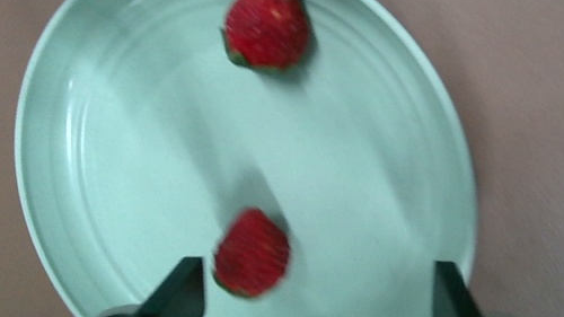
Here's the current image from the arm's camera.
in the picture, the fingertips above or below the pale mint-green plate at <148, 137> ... Below.
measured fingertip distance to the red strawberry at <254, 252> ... 31 mm.
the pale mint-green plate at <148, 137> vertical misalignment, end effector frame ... Up by 53 mm.
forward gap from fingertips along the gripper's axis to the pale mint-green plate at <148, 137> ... 40 mm.
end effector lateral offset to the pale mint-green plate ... Left by 81 mm.
